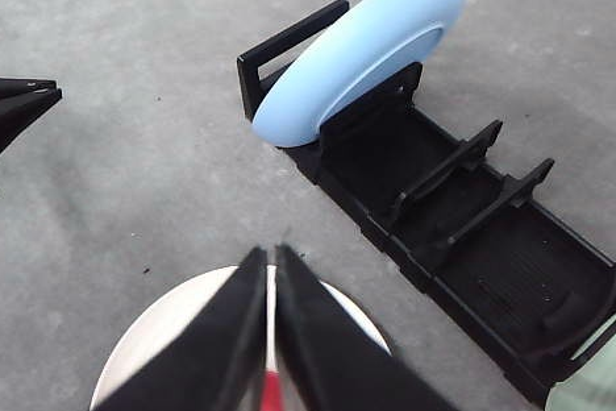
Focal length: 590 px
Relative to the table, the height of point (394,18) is 7.2 inches.
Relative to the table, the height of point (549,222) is 0.6 inches.
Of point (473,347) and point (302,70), point (302,70) is higher.
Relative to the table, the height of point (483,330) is 0.7 inches.
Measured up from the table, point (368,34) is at 7.1 inches.
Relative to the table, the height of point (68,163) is 0.0 inches.
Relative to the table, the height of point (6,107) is 5.5 inches.
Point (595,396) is 1.4 inches above the table.
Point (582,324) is 0.7 inches above the table.
